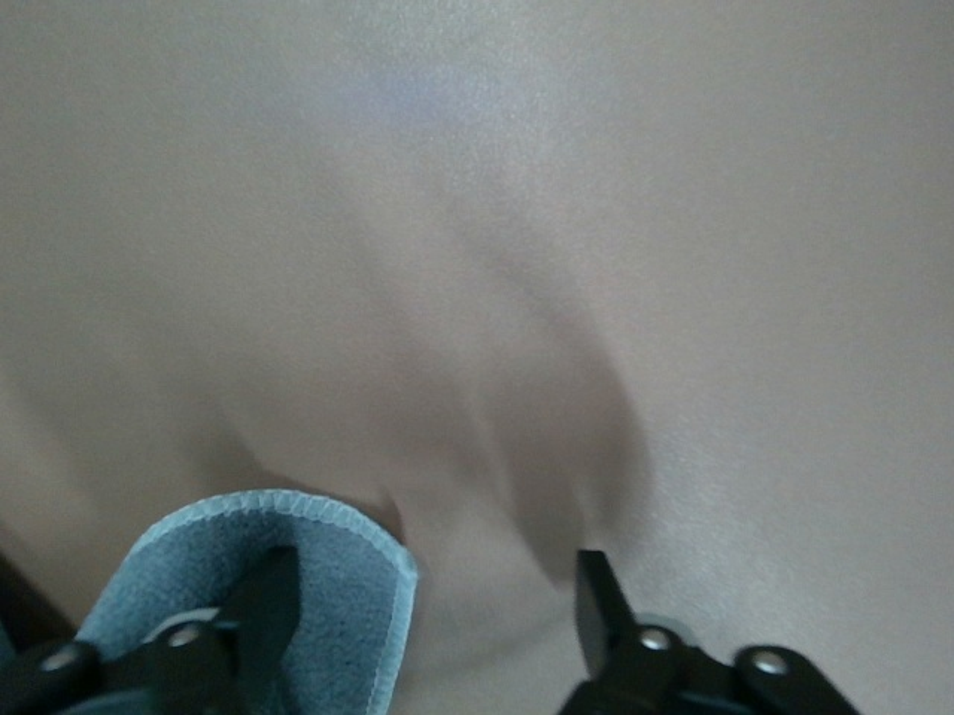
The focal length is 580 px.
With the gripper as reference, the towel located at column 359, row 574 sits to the left.
